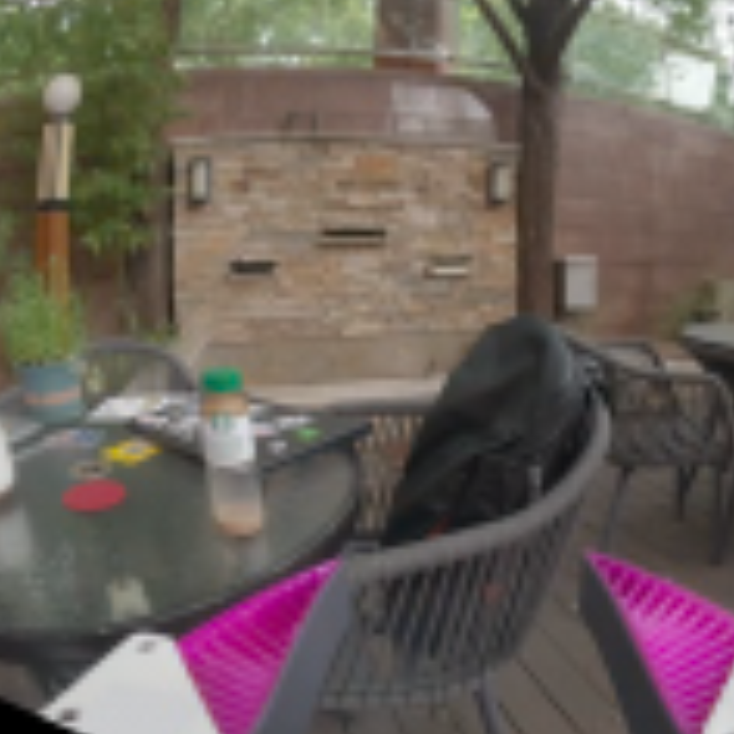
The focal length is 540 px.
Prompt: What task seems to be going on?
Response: The gripper seems to be approaching the items on or around the patio table, but the exact task isn't clear.

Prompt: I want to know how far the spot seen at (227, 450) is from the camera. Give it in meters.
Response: Around 0.52 meters

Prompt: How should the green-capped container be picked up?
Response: Grip it gently around the middle and keep it upright so it doesn't tip or get crushed.

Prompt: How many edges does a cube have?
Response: A cube has 12 edges.

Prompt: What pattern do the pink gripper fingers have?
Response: Ribbed, with parallel slats

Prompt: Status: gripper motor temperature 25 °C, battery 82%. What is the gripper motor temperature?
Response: 25 °C

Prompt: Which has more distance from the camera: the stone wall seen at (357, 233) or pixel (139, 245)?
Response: The stone wall seen at (357, 233)

